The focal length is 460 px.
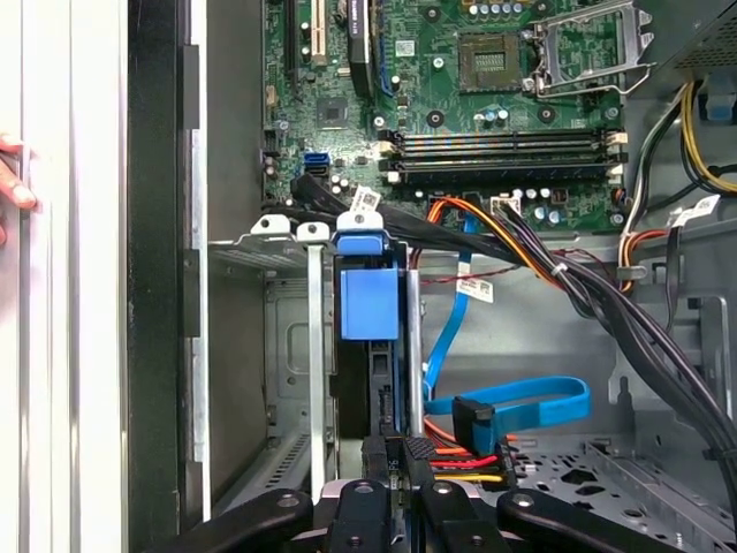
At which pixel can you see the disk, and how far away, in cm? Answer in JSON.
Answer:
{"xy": [369, 347], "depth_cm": 17.6}

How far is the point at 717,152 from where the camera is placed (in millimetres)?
314

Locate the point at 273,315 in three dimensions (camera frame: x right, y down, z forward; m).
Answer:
(-0.067, 0.023, 0.329)

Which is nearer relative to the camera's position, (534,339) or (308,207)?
(308,207)

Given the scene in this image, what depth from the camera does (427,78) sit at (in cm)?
31.8

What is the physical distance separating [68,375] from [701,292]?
0.420 meters

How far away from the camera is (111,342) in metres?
0.343

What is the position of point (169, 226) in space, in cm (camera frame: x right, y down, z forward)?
(-7.0, -2.0, 16.1)

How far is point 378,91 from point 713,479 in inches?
11.79

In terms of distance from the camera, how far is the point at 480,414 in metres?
0.190

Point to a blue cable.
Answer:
(555, 410)

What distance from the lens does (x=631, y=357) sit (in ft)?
0.680

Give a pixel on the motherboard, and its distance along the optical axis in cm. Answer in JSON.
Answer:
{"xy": [461, 115], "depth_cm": 31.5}

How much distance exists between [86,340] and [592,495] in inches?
14.06

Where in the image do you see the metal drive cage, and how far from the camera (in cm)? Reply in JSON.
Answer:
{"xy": [317, 347], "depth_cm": 17.6}

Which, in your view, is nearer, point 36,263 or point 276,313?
point 276,313

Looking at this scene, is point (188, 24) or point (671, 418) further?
point (671, 418)

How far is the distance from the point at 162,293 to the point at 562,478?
0.245 meters

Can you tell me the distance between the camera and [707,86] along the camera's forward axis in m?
0.305

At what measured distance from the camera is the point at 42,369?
1.135 feet

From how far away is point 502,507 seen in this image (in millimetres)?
100
